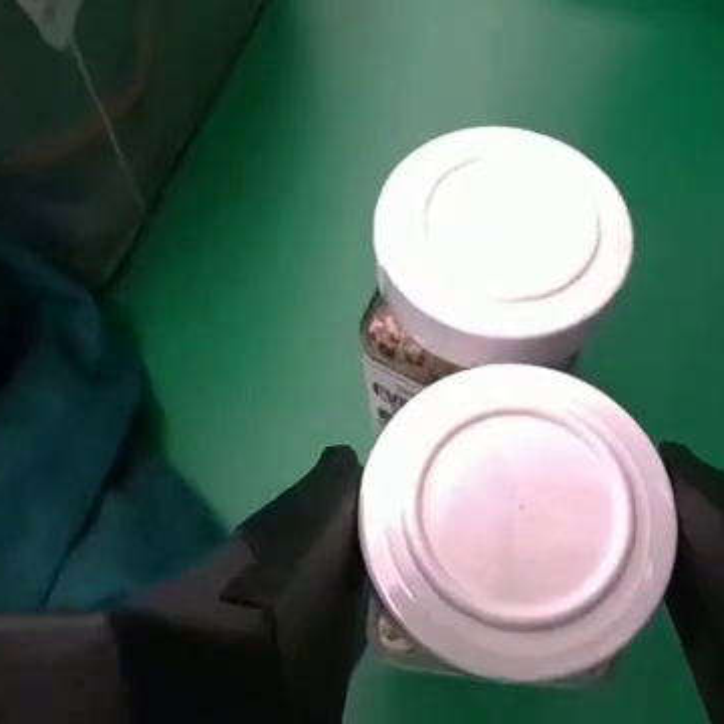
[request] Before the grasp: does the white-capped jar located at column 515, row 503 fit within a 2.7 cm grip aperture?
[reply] no
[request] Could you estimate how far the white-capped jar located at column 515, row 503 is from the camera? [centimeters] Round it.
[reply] 9 cm
